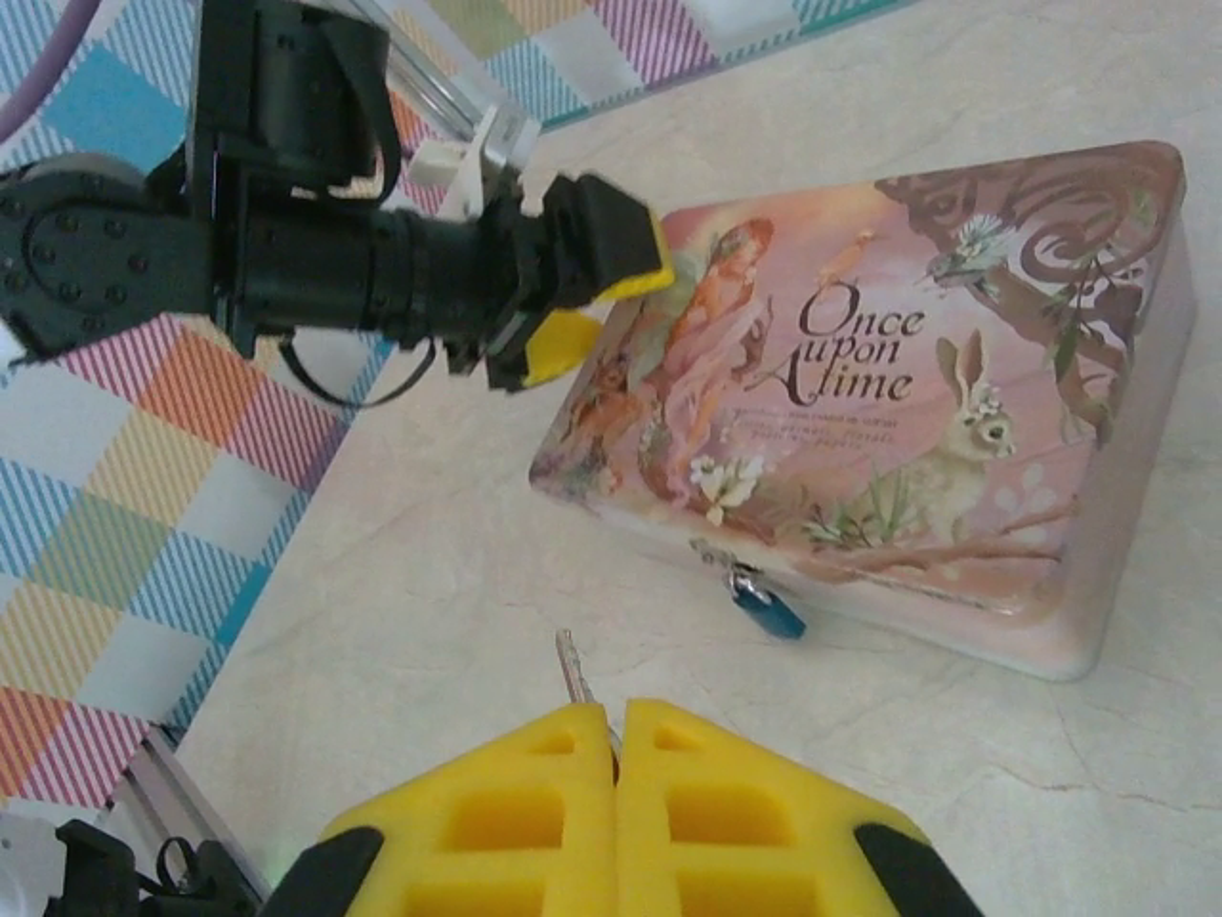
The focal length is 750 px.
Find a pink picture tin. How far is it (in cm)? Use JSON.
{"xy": [888, 402], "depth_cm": 27.2}
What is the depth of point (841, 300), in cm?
30.9
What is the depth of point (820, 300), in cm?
31.7
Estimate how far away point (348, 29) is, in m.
0.273
